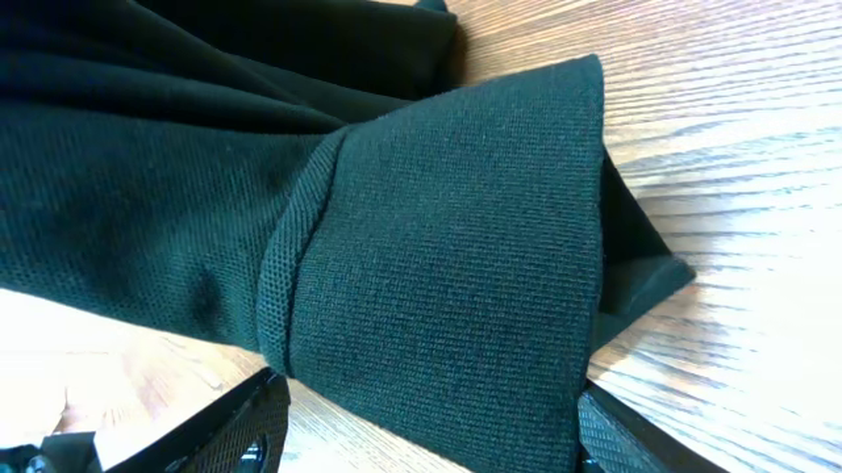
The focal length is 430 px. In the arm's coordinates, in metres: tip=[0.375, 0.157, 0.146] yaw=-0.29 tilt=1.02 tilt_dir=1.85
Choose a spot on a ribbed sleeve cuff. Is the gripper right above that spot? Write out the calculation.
Ribbed sleeve cuff: pixel (447, 263)
Spot straight below the gripper: (416, 391)
Offset right in the image ≈ 0.016 m
Offset up in the image ≈ 0.024 m
Image right, in the arm's axes = (cos(yaw), sin(yaw)) = (cos(-0.29), sin(-0.29)) = (0.958, -0.286)
Image up, in the arm's axes = (-sin(yaw), cos(yaw)) = (0.286, 0.958)
Move = offset right * image right + offset up * image up = 0.016 * (0.958, -0.286) + 0.024 * (0.286, 0.958) = (0.022, 0.018) m
Target = tip + move = (0.375, 0.157) + (0.022, 0.018) = (0.397, 0.175) m
Length of the move = sqrt(0.022^2 + 0.018^2) = 0.028 m
Lined up (within 0.02 m)? 0.028 >= 0.02, so no
